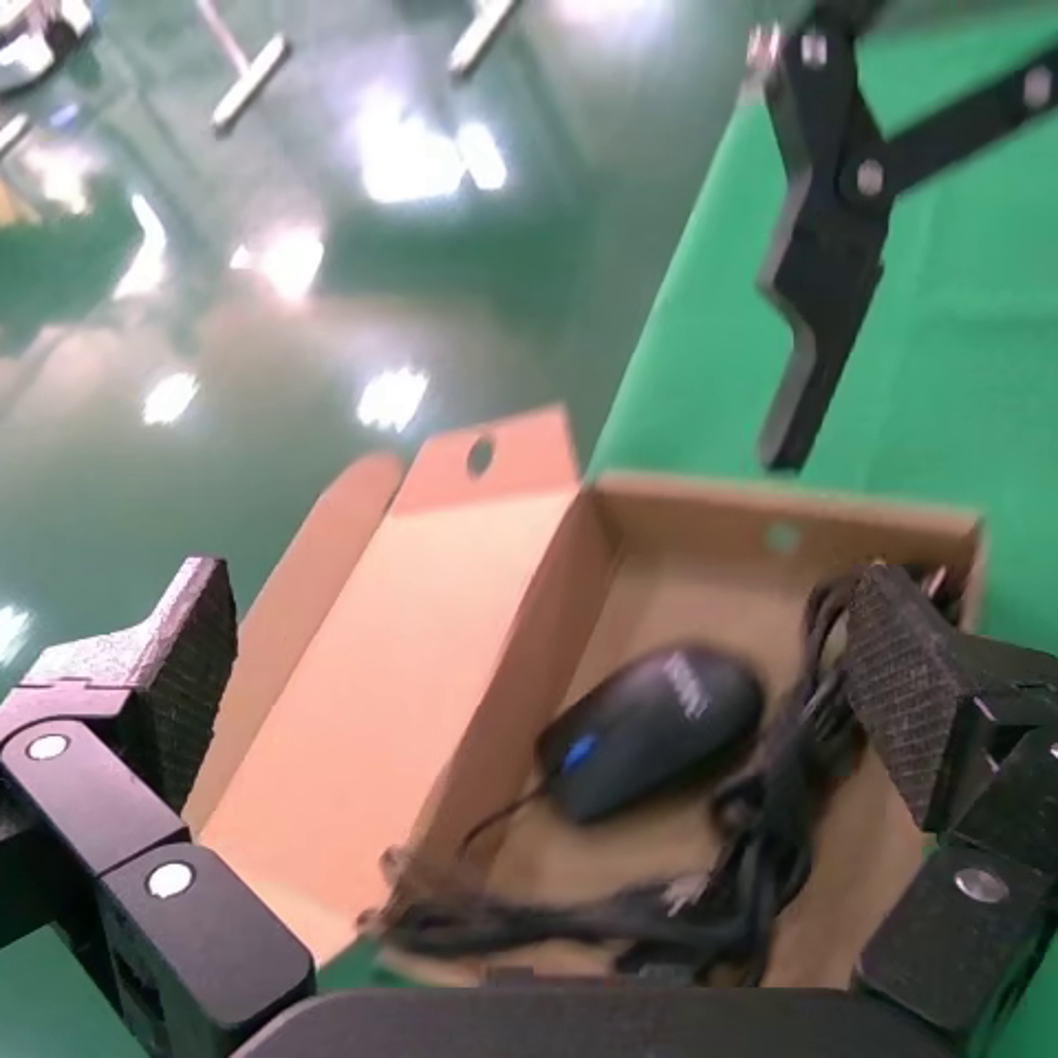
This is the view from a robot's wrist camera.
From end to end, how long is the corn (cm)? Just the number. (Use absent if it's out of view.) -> absent
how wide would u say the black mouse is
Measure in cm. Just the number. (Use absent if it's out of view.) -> 5.8
